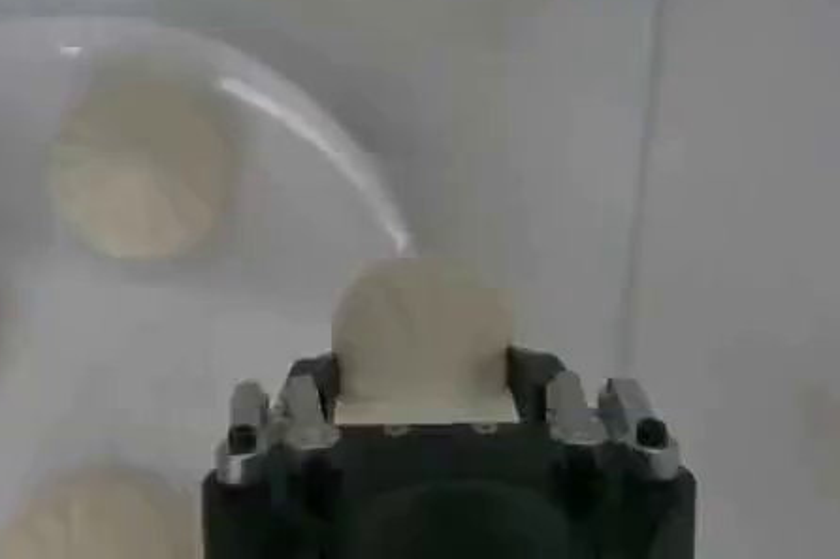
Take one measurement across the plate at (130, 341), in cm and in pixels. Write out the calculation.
True size ~ 22.4 cm
Edges: (23, 21), (181, 482)
Size in the image = sqrt((181 - 23)**2 + (482 - 21)**2) = 487 px
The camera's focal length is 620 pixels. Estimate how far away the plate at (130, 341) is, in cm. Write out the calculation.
Distance from the camera = focal length * true size / size in the image = 620 * 22.4 / 487 = 28.5 cm
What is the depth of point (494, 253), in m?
0.365
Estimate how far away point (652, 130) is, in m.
0.414
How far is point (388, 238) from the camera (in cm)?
32.5
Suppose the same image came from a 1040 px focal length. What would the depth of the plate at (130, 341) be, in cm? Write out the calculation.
Distance from the camera = focal length * true size / size in the image = 1040 * 22.4 / 487 = 47.8 cm
